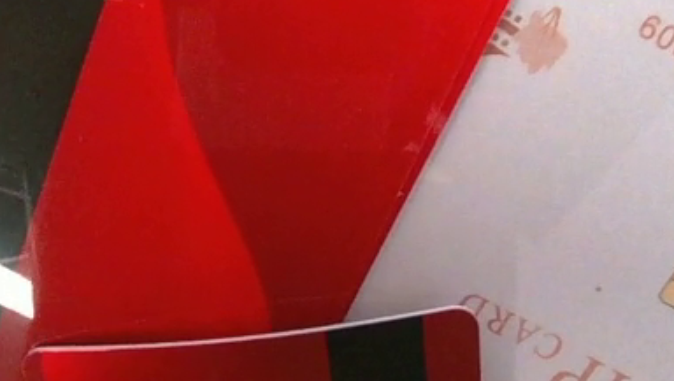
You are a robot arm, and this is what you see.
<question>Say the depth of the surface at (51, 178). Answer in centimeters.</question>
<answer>8.3 cm</answer>
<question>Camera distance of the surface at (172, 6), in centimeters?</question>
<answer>7.9 cm</answer>
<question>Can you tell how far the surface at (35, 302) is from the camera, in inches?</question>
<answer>3.4 in</answer>
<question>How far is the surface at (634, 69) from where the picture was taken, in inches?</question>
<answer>3.4 in</answer>
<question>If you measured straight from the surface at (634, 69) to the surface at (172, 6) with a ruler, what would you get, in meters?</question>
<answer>0.051 m</answer>
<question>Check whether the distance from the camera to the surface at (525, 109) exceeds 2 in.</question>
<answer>yes</answer>
